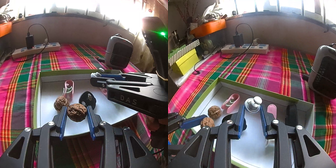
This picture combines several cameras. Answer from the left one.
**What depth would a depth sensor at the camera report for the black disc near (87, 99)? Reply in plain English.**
15.0 cm or so.

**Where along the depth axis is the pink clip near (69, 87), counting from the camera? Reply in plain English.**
The depth is 17.6 cm.

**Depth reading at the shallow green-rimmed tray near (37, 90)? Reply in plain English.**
It's 13.9 cm away.

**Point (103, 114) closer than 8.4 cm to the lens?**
no

